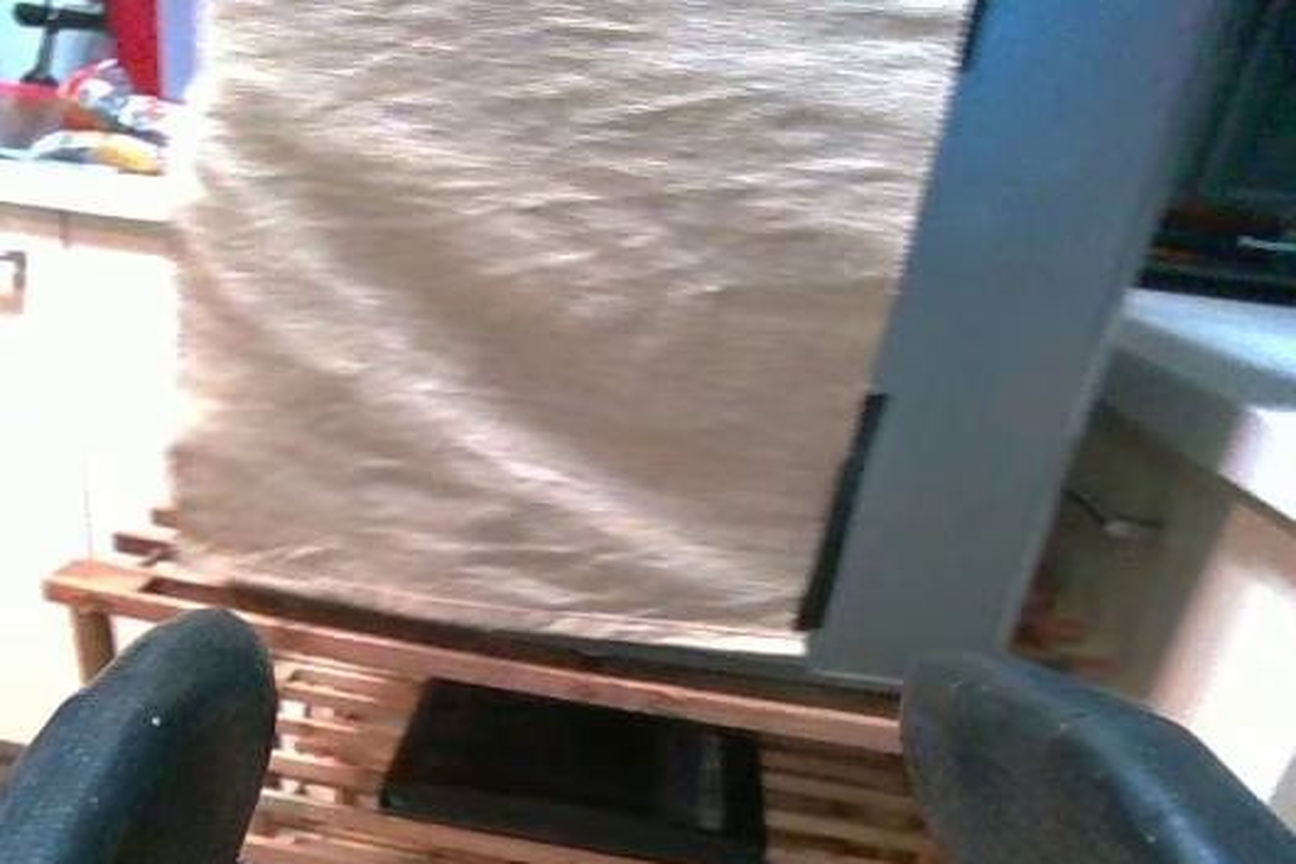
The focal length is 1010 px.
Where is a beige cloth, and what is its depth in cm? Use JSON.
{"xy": [546, 249], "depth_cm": 41.6}
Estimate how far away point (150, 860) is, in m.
0.070
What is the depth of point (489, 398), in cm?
44.7
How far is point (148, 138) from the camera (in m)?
0.972
